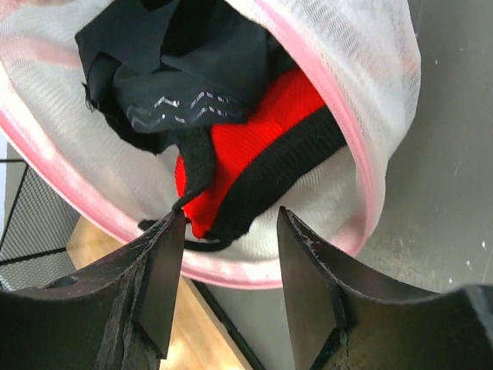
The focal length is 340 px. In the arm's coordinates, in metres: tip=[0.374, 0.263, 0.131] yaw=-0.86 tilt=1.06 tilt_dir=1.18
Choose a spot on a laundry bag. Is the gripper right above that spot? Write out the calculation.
Laundry bag: pixel (335, 15)
Going straight down, the gripper lands at: (234, 216)
Error right in the image ≈ 0.055 m
Error up in the image ≈ 0.066 m
Image right, in the arm's axes = (cos(yaw), sin(yaw)) = (cos(-0.86), sin(-0.86)) = (0.652, -0.758)
Image up, in the arm's axes = (-sin(yaw), cos(yaw)) = (0.758, 0.652)
Move = error right × image right + error up × image up = 0.055 × (0.652, -0.758) + 0.066 × (0.758, 0.652) = (0.086, 0.001) m
Goal = tip + move = (0.374, 0.263) + (0.086, 0.001) = (0.460, 0.264) m
Distance to move = √(0.086² + 0.001²) = 0.086 m
Lined up (within 0.02 m)? 0.086 ≥ 0.02, so no
